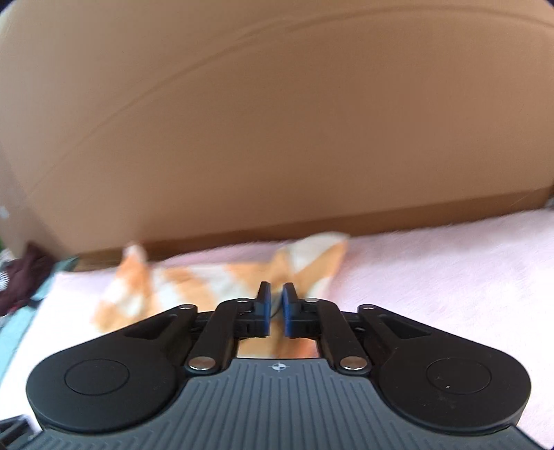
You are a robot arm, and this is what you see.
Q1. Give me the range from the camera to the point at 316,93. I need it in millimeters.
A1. Its depth is about 126mm.

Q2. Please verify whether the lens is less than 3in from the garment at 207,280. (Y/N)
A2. N

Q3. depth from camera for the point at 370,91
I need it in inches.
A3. 4.7in, roughly.

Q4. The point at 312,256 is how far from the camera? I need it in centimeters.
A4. 16.9cm.

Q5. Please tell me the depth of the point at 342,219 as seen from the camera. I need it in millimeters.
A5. I'd say 182mm.

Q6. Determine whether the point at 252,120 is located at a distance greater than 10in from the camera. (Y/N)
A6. N

